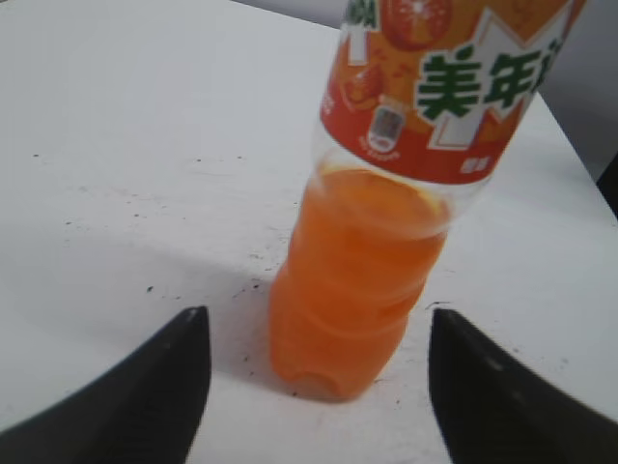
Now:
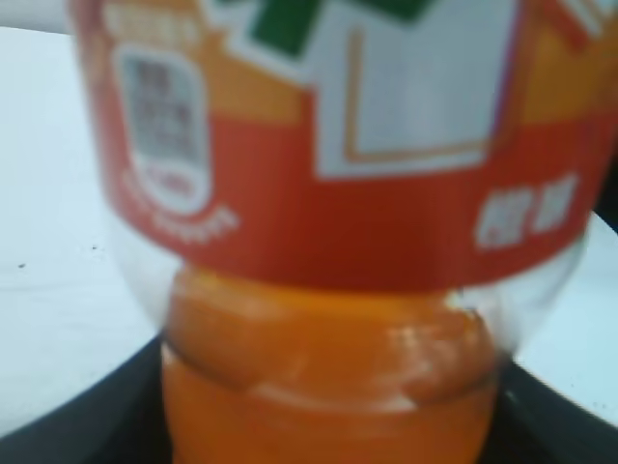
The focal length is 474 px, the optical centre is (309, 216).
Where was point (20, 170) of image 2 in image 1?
[188, 106]
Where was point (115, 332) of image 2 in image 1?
[257, 211]
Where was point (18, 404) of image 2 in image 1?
[211, 235]
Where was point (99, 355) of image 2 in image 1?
[250, 221]
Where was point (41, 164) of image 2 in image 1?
[200, 103]
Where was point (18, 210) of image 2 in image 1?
[192, 132]
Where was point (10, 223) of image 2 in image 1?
[188, 140]
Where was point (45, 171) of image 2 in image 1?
[204, 109]
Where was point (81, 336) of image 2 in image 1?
[239, 210]
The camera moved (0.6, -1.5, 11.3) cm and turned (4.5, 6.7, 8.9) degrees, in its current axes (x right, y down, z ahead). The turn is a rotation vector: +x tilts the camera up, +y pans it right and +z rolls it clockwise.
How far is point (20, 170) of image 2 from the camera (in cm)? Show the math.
In image 1: (188, 106)
Lens distortion: small
With the camera's turn undone = (188, 106) rotated by (-4.5, -6.7, -8.9) degrees = (116, 166)
Shift in x = 116 − 20 = 96 px
Pixels from centre = 116 − 309 = -193 px
Depth = (focal length × move right − pixels from centre × move ahead) ÷ shift = (474 × 0.6 − (-193) × 11.3) ÷ 96 = (284.4 − (-2180.9)) ÷ 96 = 2465.3 ÷ 96 = 25.7 cm
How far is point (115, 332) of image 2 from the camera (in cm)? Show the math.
In image 1: (257, 211)
Lens distortion: small
With the camera's turn undone = (257, 211) rotated by (-4.5, -6.7, -8.9) degrees = (203, 261)
Shift in x = 203 − 115 = 88 px
Pixels from centre = 203 − 309 = -106 px
Depth = (focal length × move right − pixels from centre × move ahead) ÷ shift = (474 × 0.6 − (-106) × 11.3) ÷ 88 = (284.4 − (-1197.8)) ÷ 88 = 1482.2 ÷ 88 = 16.8 cm
